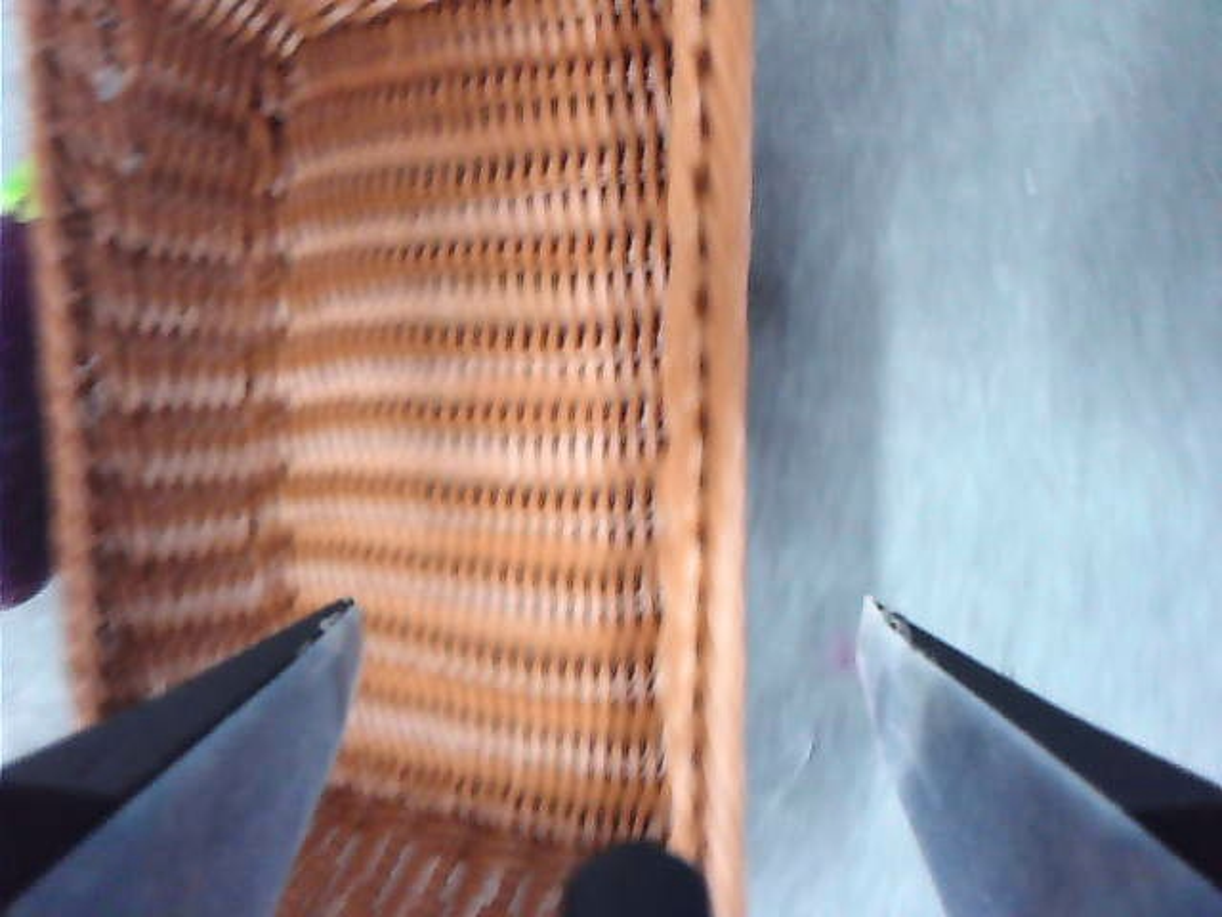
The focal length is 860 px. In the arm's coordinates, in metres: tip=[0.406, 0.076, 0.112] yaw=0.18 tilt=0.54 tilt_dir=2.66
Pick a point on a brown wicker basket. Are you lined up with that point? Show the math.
Brown wicker basket: pixel (478, 381)
Where the gripper would land: (713, 576)
Error right in the picture ~ -0.081 m
Error up in the picture ~ 0.040 m
Picture right, in the arm's axes = (cos(yaw), sin(yaw)) = (cos(0.18), sin(0.18)) = (0.984, 0.179)
Picture up, in the arm's axes = (-sin(yaw), cos(yaw)) = (-0.179, 0.984)
Move = error right * picture right + error up * picture up = -0.081 * (0.984, 0.179) + 0.040 * (-0.179, 0.984) = (-0.087, 0.025) m
Target = tip + move = (0.406, 0.076) + (-0.087, 0.025) = (0.319, 0.101) m
Length of the move = sqrt((-0.087)**2 + 0.025**2) = 0.091 m
Lined up (within 0.02 m)? 0.091 >= 0.02, so no
